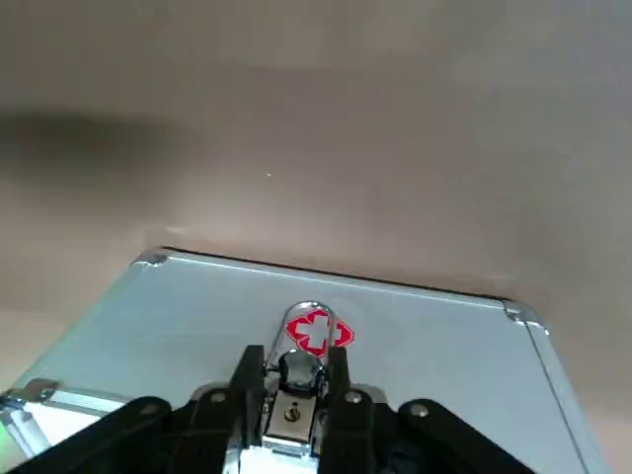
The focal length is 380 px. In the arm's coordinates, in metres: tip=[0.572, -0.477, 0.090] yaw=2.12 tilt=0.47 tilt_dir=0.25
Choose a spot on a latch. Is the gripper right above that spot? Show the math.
Latch: pixel (297, 379)
Where the gripper would land: (297, 366)
Gap right in the picture ≈ 0.002 m
Gap up in the picture ≈ 0.001 m
Picture right, in the arm's axes = (cos(yaw), sin(yaw)) = (cos(2.12), sin(2.12)) = (-0.522, 0.853)
Picture up, in the arm's axes = (-sin(yaw), cos(yaw)) = (-0.853, -0.522)
Move = gap right * picture right + gap up * picture up = 0.002 * (-0.522, 0.853) + 0.001 * (-0.853, -0.522) = (-0.002, 0.001) m
Target = tip + move = (0.572, -0.477) + (-0.002, 0.001) = (0.570, -0.476) m
Length of the move = sqrt((-0.002)^2 + 0.001^2) = 0.002 m
Lined up (within 0.02 m)? 0.002 < 0.02, so yes
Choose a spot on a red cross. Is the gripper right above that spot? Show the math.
Red cross: pixel (318, 333)
Where the gripper would land: (297, 366)
Gap right in the picture ≈ 0.004 m
Gap up in the picture ≈ -0.013 m, ignoring height (the point only appears above the landing spot because of the viewpoint)
Picture right, in the arm's axes = (cos(yaw), sin(yaw)) = (cos(2.12), sin(2.12)) = (-0.522, 0.853)
Picture up, in the arm's axes = (-sin(yaw), cos(yaw)) = (-0.853, -0.522)
Move = gap right * picture right + gap up * picture up = 0.004 * (-0.522, 0.853) + (-0.013) * (-0.853, -0.522) = (0.009, 0.010) m
Target = tip + move = (0.572, -0.477) + (0.009, 0.010) = (0.581, -0.467) m
Length of the move = sqrt(0.009^2 + 0.010^2) = 0.013 m
Lined up (within 0.02 m)? 0.013 < 0.02, so yes
